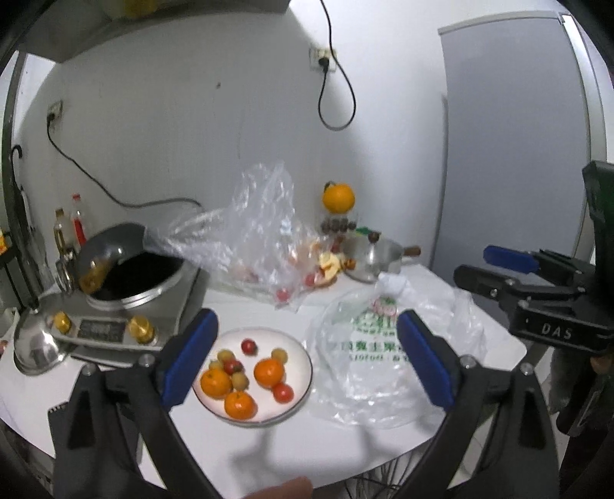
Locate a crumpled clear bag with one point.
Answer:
[264, 230]

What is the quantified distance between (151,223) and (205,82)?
47.4 centimetres

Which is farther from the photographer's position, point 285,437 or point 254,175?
point 254,175

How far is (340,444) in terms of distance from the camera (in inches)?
8.27

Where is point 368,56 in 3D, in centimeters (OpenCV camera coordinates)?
(23.1, -69.2, 61.3)

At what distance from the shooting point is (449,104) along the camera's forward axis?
21.01 inches

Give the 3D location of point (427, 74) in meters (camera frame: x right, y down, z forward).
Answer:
(0.514, -0.730, 0.683)

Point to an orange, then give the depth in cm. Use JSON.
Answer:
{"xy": [337, 197], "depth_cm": 65.6}

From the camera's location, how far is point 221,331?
1.335ft

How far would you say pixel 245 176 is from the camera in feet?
1.681

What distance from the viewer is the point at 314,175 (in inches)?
29.16

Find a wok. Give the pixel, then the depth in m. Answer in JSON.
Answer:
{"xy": [126, 291], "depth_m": 0.349}

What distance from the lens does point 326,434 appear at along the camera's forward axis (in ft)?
0.738

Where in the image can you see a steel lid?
(35, 345)

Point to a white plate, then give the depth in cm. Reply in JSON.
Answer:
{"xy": [293, 399], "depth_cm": 26.6}

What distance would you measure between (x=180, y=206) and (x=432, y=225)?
3.363 ft

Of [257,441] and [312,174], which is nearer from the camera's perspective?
[257,441]

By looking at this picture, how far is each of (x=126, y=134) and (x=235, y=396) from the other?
0.767 m

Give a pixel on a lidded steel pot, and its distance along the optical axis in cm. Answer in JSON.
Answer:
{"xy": [371, 257], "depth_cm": 54.6}

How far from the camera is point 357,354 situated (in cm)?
35.7

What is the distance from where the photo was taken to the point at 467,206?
576mm

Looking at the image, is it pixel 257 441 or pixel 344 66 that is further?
pixel 344 66

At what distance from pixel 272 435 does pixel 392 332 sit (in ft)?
0.912
